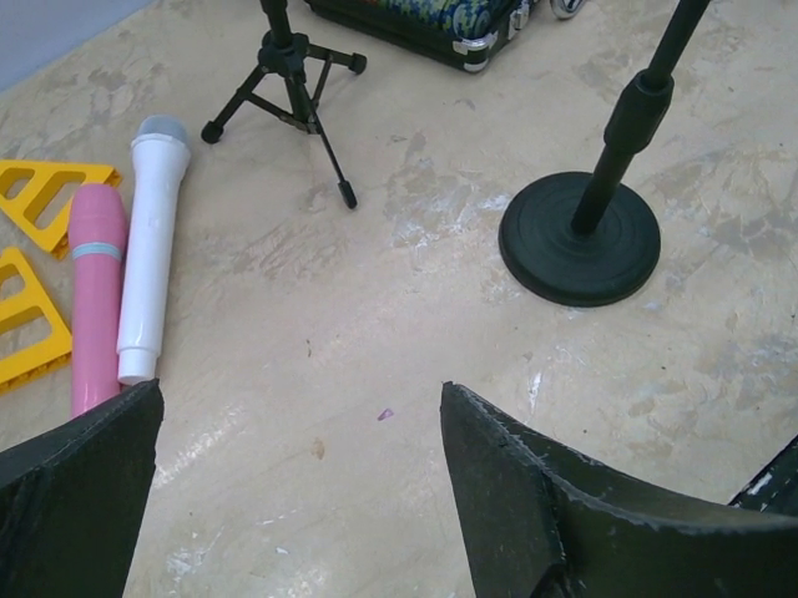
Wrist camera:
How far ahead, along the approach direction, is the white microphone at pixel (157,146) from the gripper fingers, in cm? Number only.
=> 31.1
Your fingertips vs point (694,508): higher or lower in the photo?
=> higher
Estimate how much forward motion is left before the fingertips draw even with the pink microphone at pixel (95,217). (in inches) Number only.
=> 9.9
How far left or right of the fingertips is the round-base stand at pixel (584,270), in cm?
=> 18.5 right
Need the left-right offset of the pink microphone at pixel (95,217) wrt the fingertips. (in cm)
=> 17.7 left
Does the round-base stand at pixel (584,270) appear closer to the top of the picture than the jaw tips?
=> yes
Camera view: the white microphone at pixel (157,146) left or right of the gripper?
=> left
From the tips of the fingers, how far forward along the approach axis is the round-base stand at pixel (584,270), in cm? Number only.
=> 18.2
